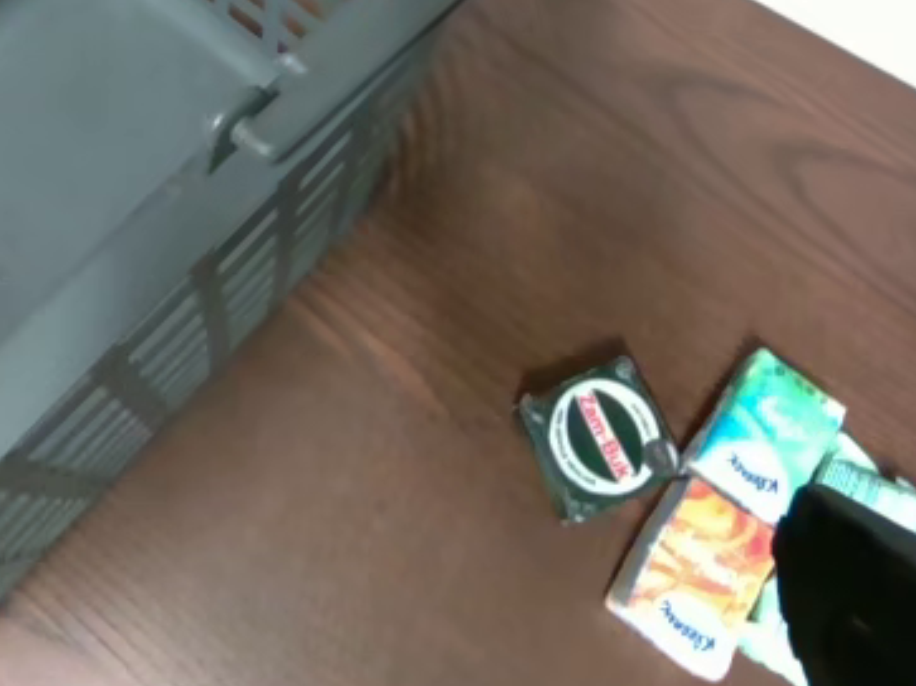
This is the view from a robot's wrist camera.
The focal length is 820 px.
Input: how much further forward from the gripper tips to the teal packet at column 758, row 450
Tell me briefly.
Output: 24.3 cm in the pointing direction.
Input: Looking at this frame, should the TCP go left to align with the teal packet at column 758, row 450? Write 1 for yes and 0 for no.
Output: 0
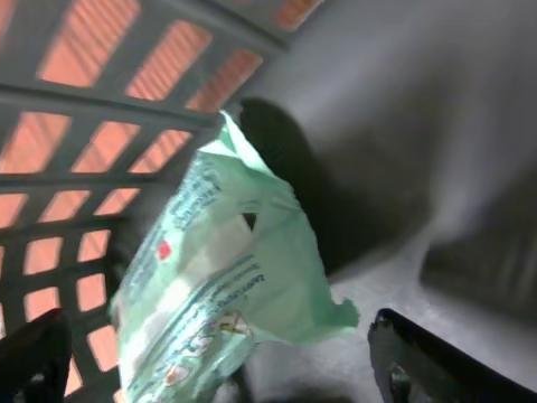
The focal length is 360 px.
Input: how much further forward from the gripper tips to the pale green pouch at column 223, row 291
Tell me briefly.
Output: 0.7 cm in the pointing direction.
